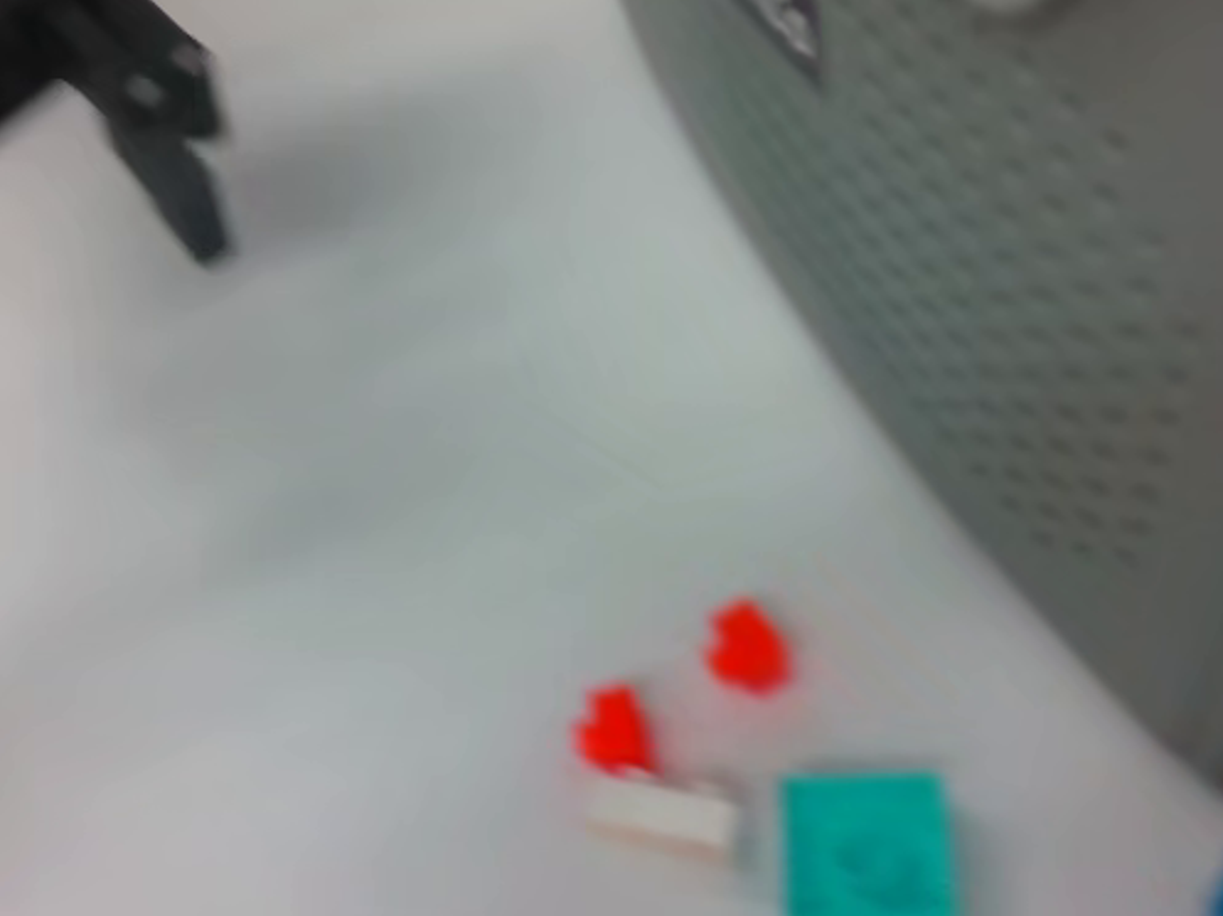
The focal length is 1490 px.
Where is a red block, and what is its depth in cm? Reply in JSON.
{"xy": [749, 658], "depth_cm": 32.5}
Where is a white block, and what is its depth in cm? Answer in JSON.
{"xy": [690, 821], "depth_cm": 31.6}
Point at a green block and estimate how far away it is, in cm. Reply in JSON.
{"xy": [869, 855], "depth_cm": 29.5}
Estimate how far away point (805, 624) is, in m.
0.343
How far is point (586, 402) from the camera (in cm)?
39.6
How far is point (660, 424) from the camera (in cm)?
38.6
